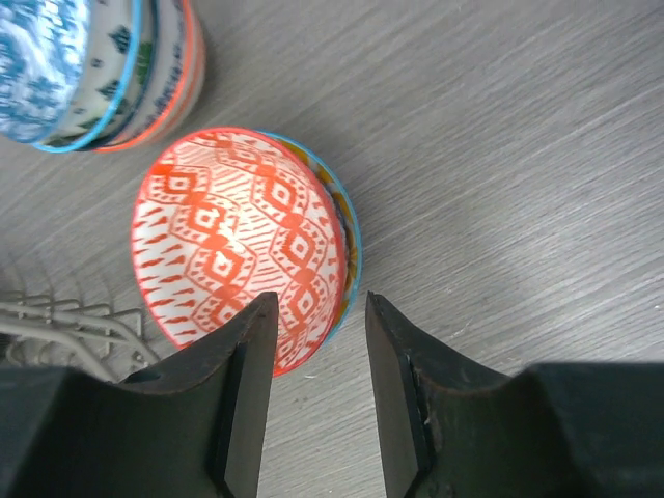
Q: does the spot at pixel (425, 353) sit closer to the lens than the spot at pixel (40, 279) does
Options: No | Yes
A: Yes
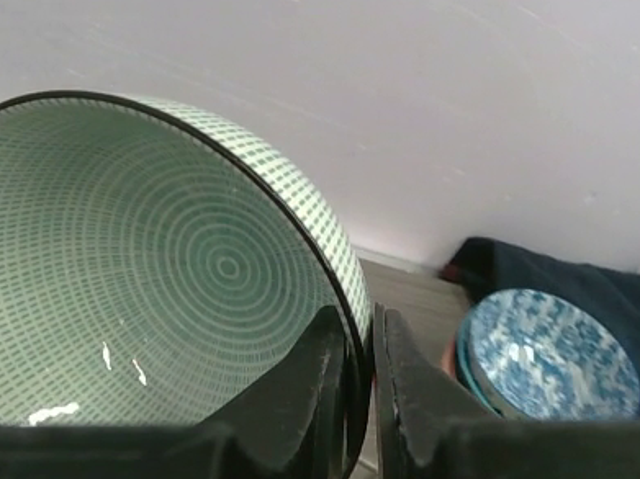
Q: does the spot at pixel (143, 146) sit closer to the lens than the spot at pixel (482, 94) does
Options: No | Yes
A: Yes
